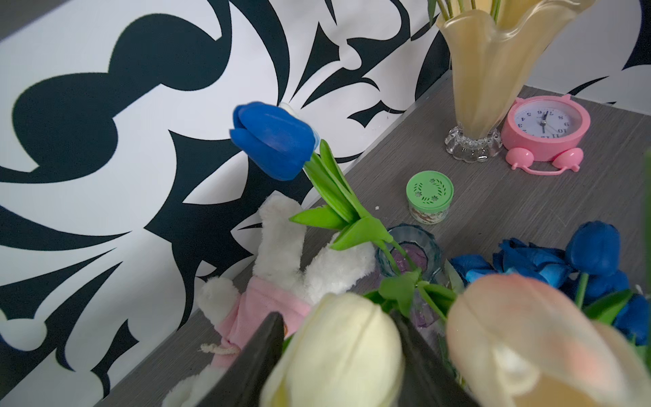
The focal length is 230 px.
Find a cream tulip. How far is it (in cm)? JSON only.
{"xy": [340, 366], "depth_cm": 6.9}
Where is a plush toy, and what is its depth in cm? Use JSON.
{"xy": [285, 290], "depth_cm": 29.8}
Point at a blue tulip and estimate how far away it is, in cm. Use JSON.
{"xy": [593, 246], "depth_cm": 20.1}
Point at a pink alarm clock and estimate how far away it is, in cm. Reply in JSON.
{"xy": [548, 122], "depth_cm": 37.9}
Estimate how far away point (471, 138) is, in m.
0.394
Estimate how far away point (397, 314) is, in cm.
9.1
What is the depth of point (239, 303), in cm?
29.8
